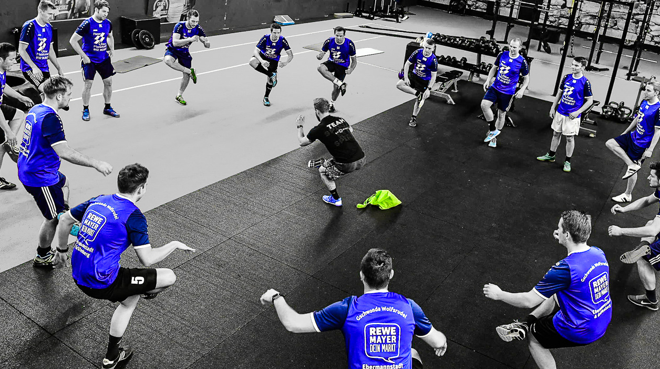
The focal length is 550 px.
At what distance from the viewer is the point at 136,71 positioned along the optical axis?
11658 millimetres

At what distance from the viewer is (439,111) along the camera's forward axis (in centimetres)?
1137

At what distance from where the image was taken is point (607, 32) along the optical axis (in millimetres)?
19262

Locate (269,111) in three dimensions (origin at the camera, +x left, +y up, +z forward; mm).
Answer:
(1124, 1354, 10322)

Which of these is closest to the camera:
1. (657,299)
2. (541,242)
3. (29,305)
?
(29,305)

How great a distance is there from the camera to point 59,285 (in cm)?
508

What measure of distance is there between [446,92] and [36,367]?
34.1ft

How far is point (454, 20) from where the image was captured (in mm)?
21167

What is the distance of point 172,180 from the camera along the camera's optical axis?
7.38m

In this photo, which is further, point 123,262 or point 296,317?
point 123,262

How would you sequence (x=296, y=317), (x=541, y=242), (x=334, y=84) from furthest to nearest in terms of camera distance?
(x=334, y=84) → (x=541, y=242) → (x=296, y=317)

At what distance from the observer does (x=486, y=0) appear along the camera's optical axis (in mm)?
21713

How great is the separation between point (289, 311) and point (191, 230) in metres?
3.33

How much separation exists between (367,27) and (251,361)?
15721 millimetres

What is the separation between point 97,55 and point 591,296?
780 cm

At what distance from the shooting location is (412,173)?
824cm

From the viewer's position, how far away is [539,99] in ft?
41.5

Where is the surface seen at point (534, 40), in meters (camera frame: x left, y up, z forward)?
(-6.97, 4.90, 18.83)

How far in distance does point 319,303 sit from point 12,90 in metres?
4.53

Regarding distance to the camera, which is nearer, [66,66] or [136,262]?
[136,262]

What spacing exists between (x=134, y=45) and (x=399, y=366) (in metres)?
12.3

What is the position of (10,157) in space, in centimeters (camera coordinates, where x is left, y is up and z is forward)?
(379, 32, 666)
